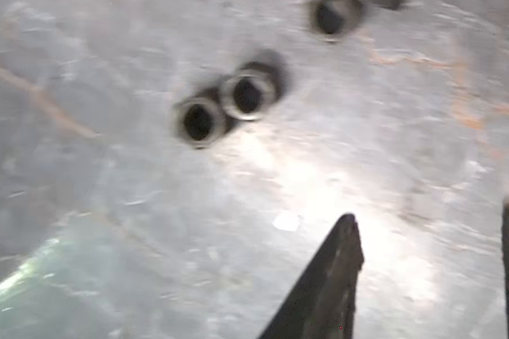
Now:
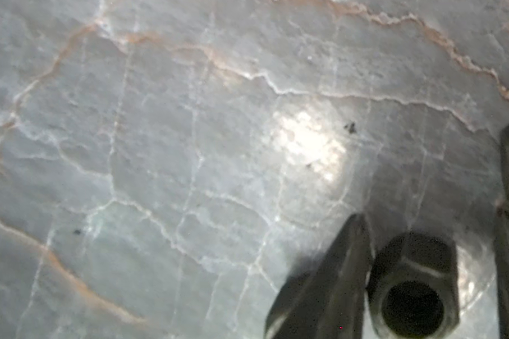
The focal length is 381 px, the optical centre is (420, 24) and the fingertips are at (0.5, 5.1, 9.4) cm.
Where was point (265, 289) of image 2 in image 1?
[174, 108]
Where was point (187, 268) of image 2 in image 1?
[127, 97]
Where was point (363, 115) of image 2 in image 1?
out of view
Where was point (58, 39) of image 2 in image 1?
out of view
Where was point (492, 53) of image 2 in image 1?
out of view
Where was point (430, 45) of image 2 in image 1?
out of view
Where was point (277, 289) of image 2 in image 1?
[183, 108]
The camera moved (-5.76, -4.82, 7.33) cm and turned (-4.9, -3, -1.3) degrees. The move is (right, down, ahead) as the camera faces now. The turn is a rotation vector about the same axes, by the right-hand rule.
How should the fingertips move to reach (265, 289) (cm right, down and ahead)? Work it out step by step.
Same point in image 1: (174, 108)
Lens distortion: small
Without the rotation = (174, 108) rotated by (4.9, 3, 1.3) degrees = (203, 67)
Disparity in y = 67 − 289 = -222 px
Pixels from centre = 67 − 24 = 43 px
Depth = (focal length × move down − pixels from centre × move ahead) ÷ disparity = (381 × (-4.82) − 43 × 7.33) ÷ (-222) = (-1836.42 − 315.19) ÷ (-222) = -2151.61 ÷ (-222) = 9.7 cm
Right of the camera ≈ -4.0 cm
Down from the camera ≈ 6.4 cm
Offset = (right, down, depth) − fingertips = (-4.0, 6.4, 9.7) − (0.5, 5.1, 9.4) = (-4.5, 1.3, 0.3) cm
Would closing now pinch that exact spot? maybe
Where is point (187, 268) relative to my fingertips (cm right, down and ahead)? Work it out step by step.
Same point in image 1: (127, 97)
Lens distortion: small
Without the rotation = (127, 97) rotated by (4.9, 3, 1.3) degrees = (160, 56)
Disparity in y = 56 − 268 = -212 px
Pixels from centre = 56 − 24 = 32 px
Depth = (focal length × move down − pixels from centre × move ahead) ÷ disparity = (381 × (-4.82) − 32 × 7.33) ÷ (-212) = (-1836.42 − 234.56) ÷ (-212) = -2070.98 ÷ (-212) = 9.8 cm
Right of the camera ≈ -6.1 cm
Down from the camera ≈ 5.9 cm
Offset = (right, down, depth) − fingertips = (-6.1, 5.9, 9.8) − (0.5, 5.1, 9.4) = (-6.6, 0.8, 0.4) cm
Would closing now pinch that exact spot? no
